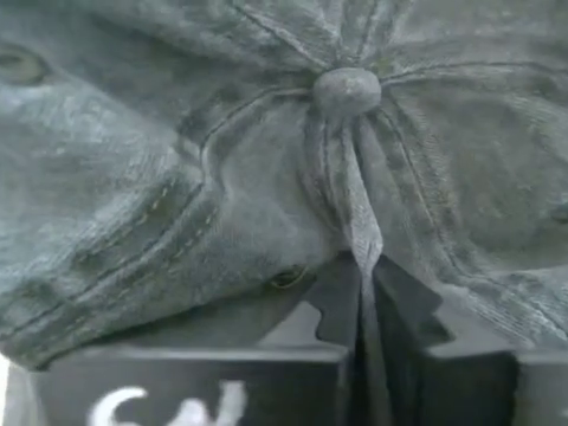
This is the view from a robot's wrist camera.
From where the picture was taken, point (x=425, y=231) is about 11.2 centimetres away.
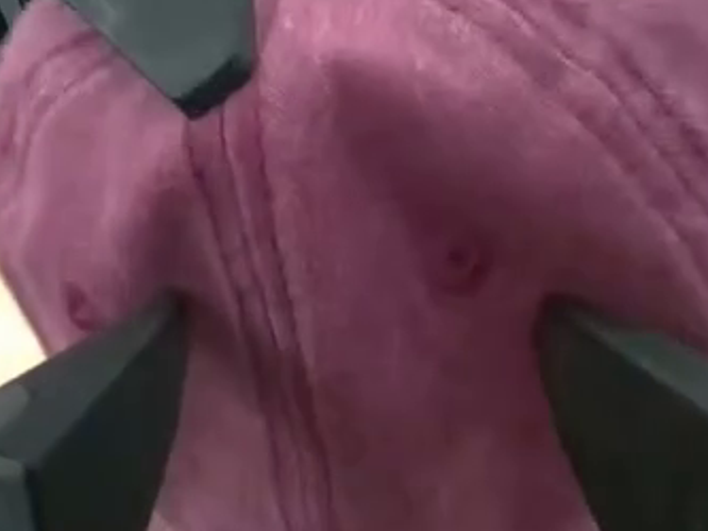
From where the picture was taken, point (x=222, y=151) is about 9.1 centimetres away.
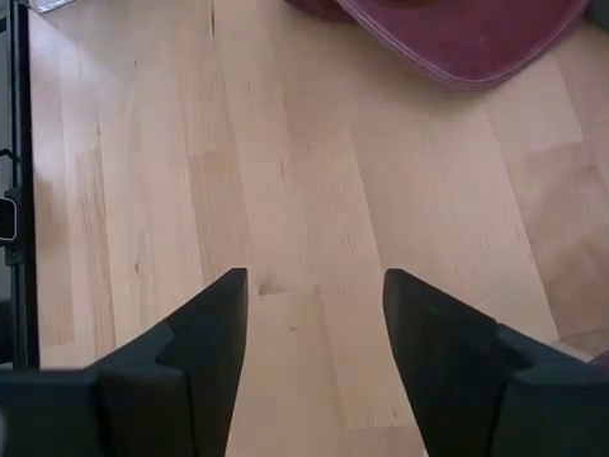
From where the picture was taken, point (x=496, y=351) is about 6.8 centimetres away.
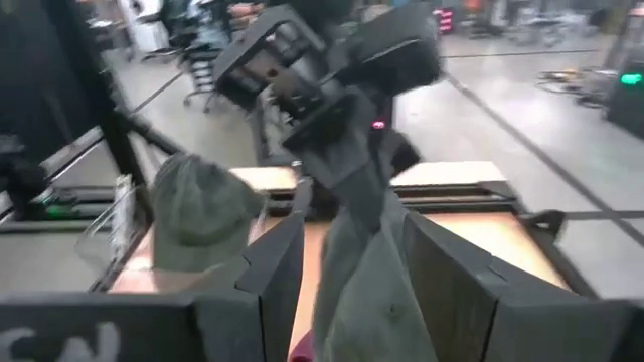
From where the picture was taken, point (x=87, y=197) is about 72.0 centimetres away.
